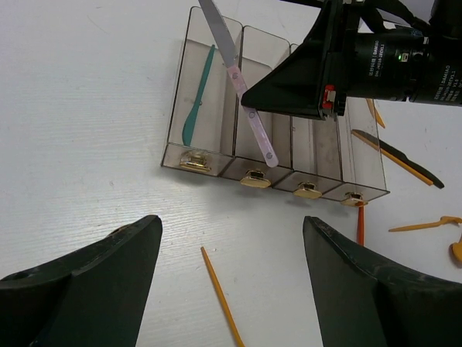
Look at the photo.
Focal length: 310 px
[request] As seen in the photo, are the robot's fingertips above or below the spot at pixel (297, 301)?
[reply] Above
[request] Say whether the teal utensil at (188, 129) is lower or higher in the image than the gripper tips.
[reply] Higher
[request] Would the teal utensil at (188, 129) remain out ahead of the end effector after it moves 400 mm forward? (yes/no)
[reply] No
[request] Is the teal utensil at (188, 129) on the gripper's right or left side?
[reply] Left
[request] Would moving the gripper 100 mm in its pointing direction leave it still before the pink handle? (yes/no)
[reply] Yes
